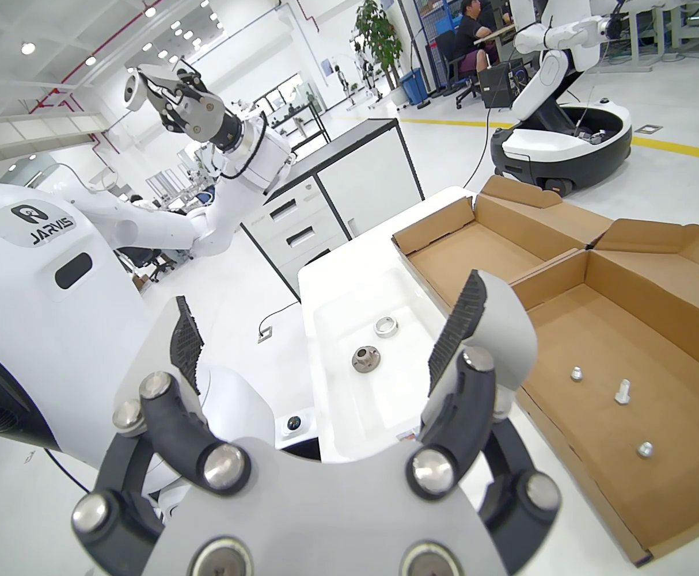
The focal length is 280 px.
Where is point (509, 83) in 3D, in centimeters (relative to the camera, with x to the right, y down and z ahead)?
(173.2, -222.0, 290.2)

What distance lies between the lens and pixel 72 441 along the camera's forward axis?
1.017 ft

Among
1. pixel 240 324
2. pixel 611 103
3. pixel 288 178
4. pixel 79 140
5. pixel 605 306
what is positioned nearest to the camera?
pixel 605 306

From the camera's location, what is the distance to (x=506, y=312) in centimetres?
8.5

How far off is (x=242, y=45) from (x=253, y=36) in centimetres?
28.2

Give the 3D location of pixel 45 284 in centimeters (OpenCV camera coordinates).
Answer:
(-33.7, -0.3, 27.2)

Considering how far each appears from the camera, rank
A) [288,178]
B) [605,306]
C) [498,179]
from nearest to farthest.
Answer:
[605,306] < [498,179] < [288,178]

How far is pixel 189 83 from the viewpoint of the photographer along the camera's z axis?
36.1 centimetres

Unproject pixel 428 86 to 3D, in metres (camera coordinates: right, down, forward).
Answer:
(1.406, -3.662, 4.882)

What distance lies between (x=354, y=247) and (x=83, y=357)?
70.4 centimetres

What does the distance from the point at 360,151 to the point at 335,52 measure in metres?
5.911

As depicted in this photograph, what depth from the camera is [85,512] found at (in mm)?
54

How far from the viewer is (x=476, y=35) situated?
3.332 meters

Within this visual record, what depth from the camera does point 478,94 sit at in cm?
398.1

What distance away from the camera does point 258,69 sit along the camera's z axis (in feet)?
17.517

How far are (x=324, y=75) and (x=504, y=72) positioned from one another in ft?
12.951

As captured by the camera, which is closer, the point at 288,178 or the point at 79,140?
the point at 288,178

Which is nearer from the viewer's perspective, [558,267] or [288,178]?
[558,267]

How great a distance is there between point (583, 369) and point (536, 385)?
0.209 feet

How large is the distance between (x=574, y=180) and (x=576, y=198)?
10.8cm

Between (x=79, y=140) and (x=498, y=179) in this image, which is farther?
(x=79, y=140)

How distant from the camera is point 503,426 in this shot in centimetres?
8.1

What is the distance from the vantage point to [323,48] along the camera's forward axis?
5.170 metres
